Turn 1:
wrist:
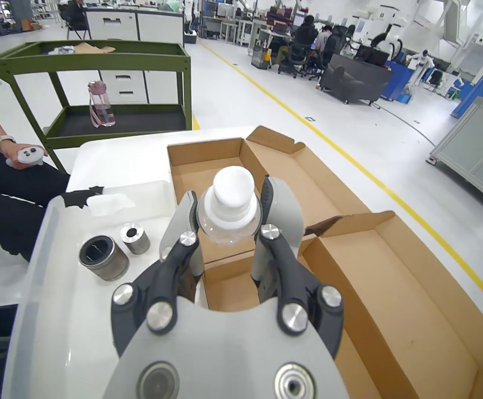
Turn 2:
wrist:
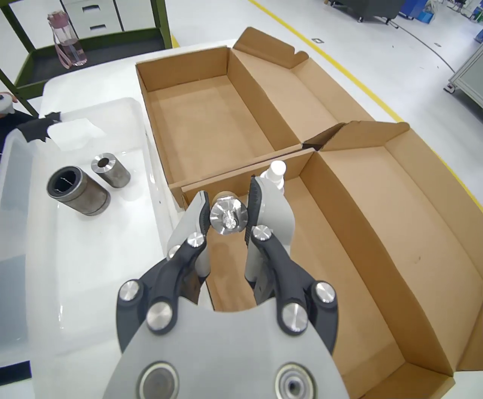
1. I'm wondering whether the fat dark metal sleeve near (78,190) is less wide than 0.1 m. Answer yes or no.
yes
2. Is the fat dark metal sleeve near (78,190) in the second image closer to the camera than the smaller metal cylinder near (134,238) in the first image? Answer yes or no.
yes
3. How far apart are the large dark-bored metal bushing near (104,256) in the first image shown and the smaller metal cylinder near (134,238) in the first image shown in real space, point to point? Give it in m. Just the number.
0.05
